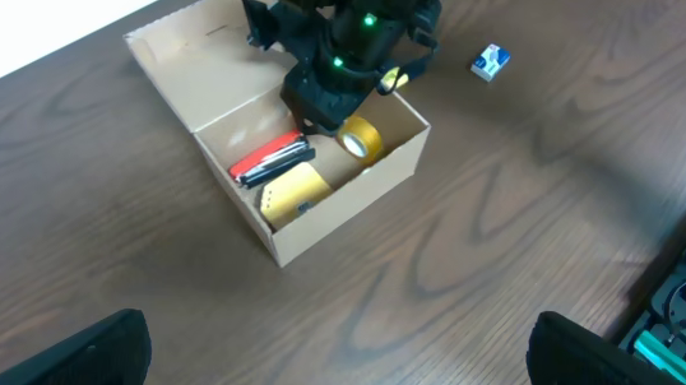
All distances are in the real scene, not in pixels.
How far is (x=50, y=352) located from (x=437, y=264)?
413 mm

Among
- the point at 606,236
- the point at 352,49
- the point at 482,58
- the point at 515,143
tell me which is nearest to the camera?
the point at 352,49

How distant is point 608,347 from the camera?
0.07 m

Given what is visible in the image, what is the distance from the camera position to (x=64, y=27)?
561 mm

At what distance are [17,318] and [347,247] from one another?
1.128ft

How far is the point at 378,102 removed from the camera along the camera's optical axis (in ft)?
1.46

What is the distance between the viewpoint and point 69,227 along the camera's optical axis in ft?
1.49

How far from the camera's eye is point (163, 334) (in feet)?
1.34

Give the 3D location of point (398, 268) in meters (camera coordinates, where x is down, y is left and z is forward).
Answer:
(0.081, -0.059, 0.446)

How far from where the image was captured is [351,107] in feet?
1.24

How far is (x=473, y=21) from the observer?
0.62m

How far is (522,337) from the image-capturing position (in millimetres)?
419

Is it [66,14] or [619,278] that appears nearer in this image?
[619,278]

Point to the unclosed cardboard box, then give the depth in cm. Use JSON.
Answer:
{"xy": [346, 205], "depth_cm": 42.5}

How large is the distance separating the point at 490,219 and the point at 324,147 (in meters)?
0.21

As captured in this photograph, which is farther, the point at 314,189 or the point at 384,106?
the point at 314,189

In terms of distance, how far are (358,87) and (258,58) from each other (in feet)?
0.50

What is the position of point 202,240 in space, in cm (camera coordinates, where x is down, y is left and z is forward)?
(5.2, 15.5, 45.3)
